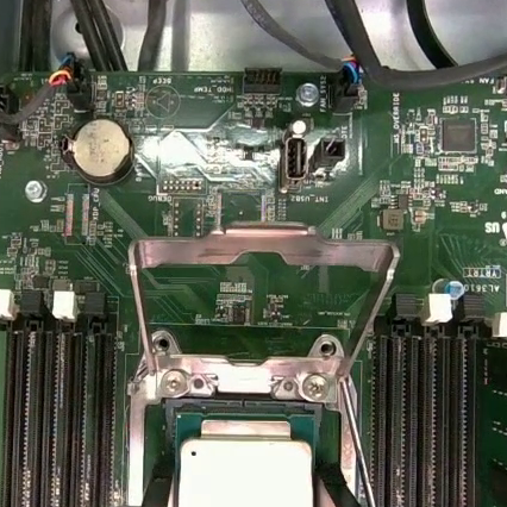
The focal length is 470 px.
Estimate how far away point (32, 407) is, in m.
0.162
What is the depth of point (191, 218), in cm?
16.4
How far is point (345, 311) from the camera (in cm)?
15.9
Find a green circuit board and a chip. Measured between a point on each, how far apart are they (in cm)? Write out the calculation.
Green circuit board: pixel (420, 182), depth ≈ 16.0 cm
Chip: pixel (457, 130), depth ≈ 16.0 cm
Gap in the image plane ≈ 2.2 cm
Depth gap = 16.0 − 16.0 = 0.0 cm
Straight-line distance = √(gap in the image plane² + depth gap²) = √(2.2² + 0.0²) = 2.2 cm
